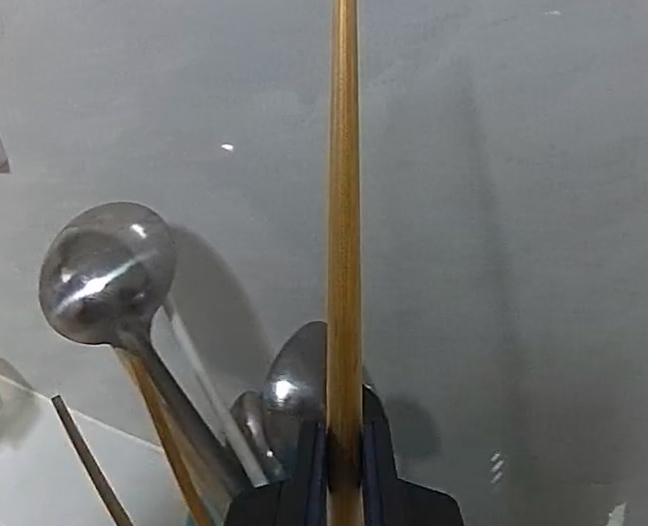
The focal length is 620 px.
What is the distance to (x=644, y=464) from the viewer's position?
234mm

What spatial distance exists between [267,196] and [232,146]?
0.024 meters

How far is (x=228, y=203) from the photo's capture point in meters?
0.255

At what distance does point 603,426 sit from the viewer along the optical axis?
23.3 centimetres

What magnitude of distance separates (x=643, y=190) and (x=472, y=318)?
0.086 m

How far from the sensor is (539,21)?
157 mm

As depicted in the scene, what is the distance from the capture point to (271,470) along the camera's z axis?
25.1cm

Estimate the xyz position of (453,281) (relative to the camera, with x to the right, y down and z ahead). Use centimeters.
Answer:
(4.8, 0.7, 22.6)

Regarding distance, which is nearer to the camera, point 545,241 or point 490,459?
point 545,241

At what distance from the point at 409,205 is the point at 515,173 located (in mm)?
41

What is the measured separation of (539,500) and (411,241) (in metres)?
0.159

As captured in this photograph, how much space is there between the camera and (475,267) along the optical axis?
0.713ft

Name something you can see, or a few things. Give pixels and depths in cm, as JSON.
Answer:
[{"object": "chopstick", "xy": [341, 240], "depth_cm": 13.8}]

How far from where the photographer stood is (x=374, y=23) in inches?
7.11

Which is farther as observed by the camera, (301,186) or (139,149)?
(139,149)

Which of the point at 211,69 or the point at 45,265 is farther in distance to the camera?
the point at 45,265

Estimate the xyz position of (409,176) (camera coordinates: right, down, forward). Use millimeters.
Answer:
(29, -30, 208)

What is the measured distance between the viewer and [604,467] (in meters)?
0.246
